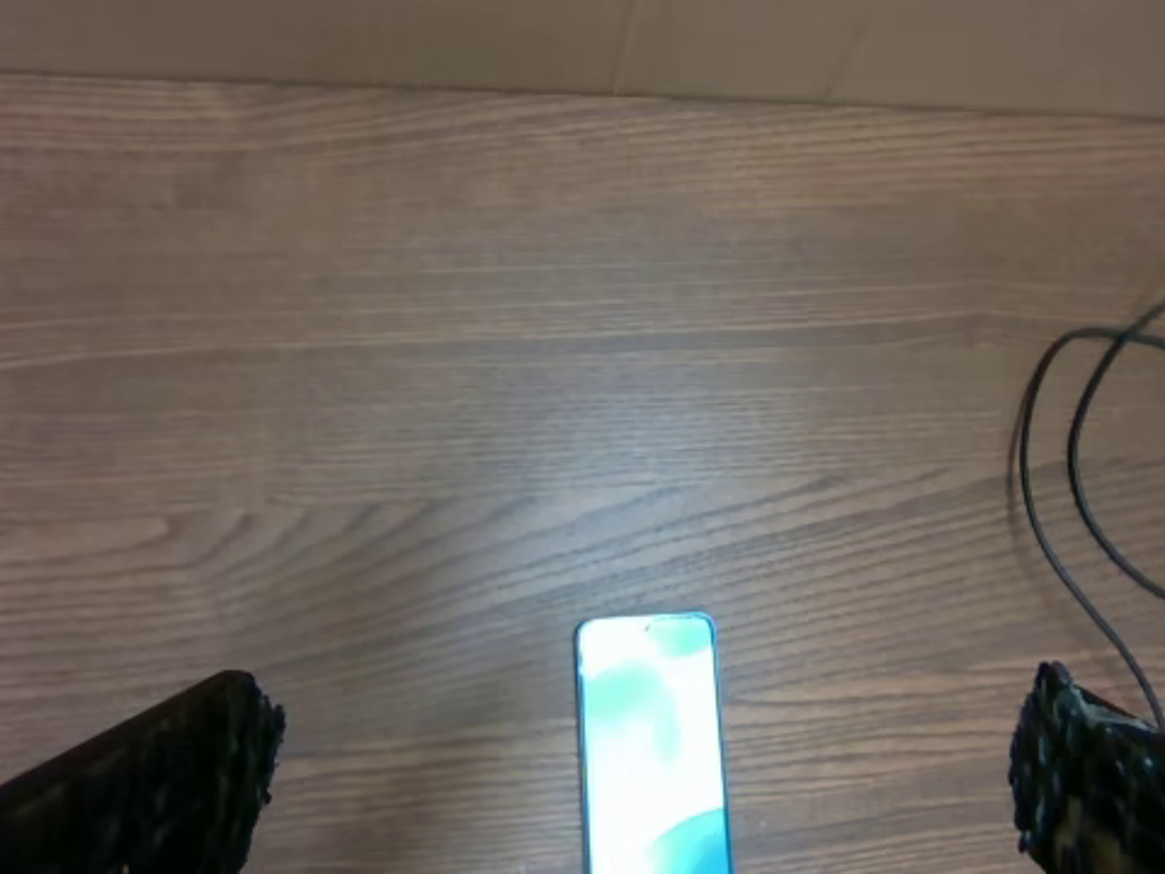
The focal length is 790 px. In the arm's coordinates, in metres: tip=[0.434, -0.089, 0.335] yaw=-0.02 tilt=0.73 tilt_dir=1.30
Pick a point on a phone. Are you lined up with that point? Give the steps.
Phone: at (649, 719)
Spot straight below the gripper: (512, 657)
Gap right in the image ≈ 0.074 m
Gap up in the image ≈ -0.032 m
Image right, in the arm's axes = (cos(yaw), sin(yaw)) = (cos(-0.02), sin(-0.02)) = (1.000, -0.020)
Image up, in the arm's axes = (-sin(yaw), cos(yaw)) = (0.020, 1.000)
Move = gap right * image right + gap up * image up = 0.074 * (1.000, -0.020) + (-0.032) * (0.020, 1.000) = (0.073, -0.033) m
Target = tip + move = (0.434, -0.089) + (0.073, -0.033) = (0.507, -0.122) m
Length of the move = sqrt(0.073^2 + (-0.033)^2) = 0.080 m
Lined up (within 0.02 m)? 0.080 >= 0.02, so no
